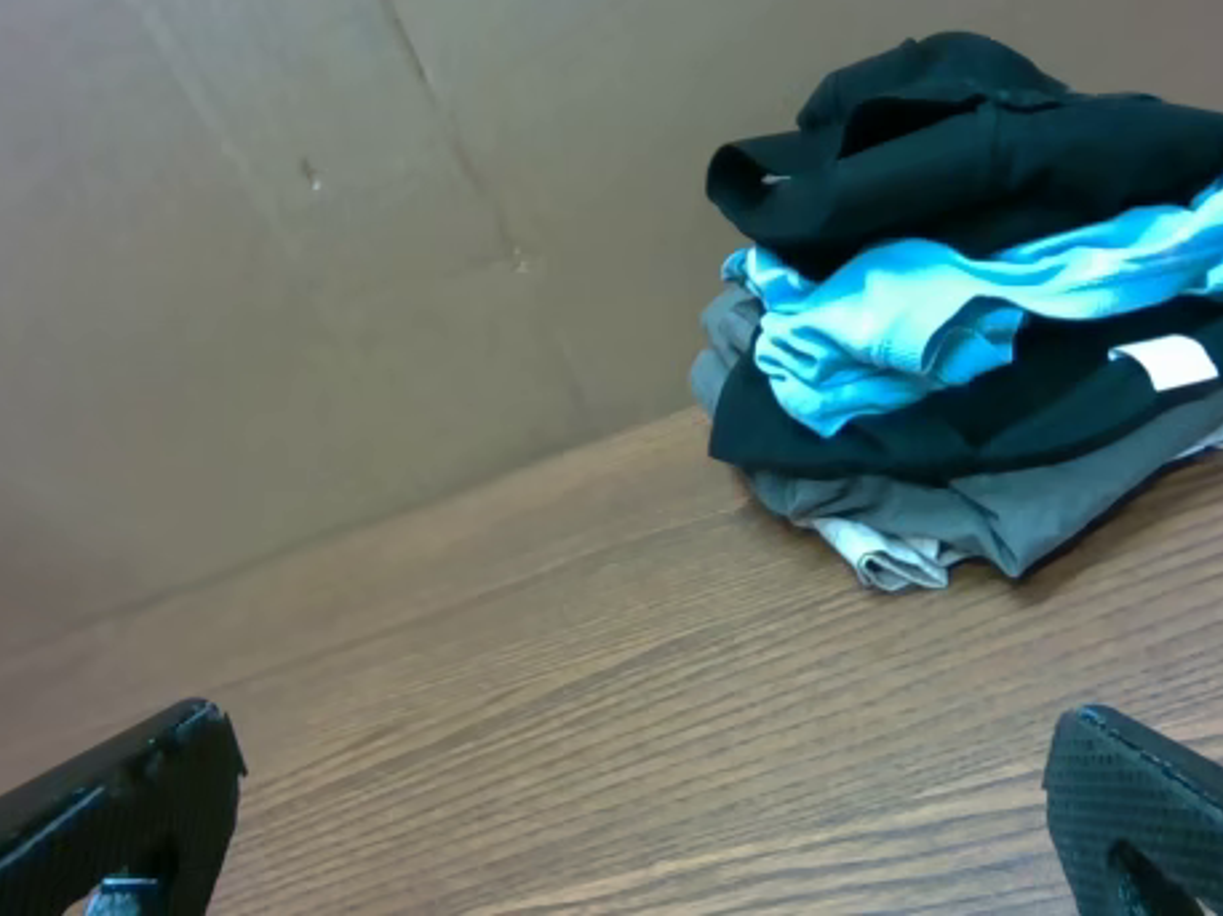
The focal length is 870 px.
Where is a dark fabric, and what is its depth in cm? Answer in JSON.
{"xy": [949, 150], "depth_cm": 36.0}
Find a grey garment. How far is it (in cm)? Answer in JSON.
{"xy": [906, 530], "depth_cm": 37.0}
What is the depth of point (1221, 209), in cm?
34.7
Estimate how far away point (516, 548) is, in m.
0.56
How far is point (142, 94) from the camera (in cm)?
55.7
